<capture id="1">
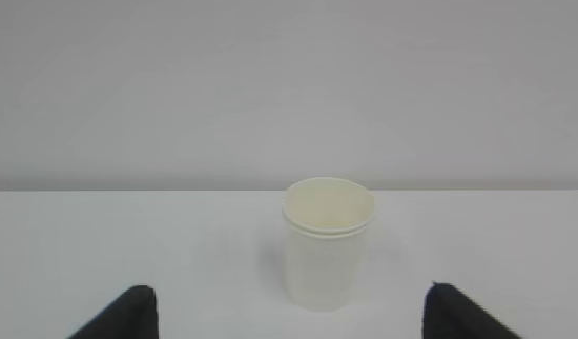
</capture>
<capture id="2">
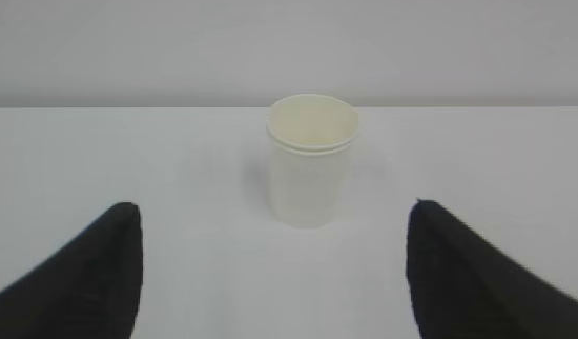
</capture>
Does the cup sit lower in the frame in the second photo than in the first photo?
no
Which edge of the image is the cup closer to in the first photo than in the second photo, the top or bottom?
bottom
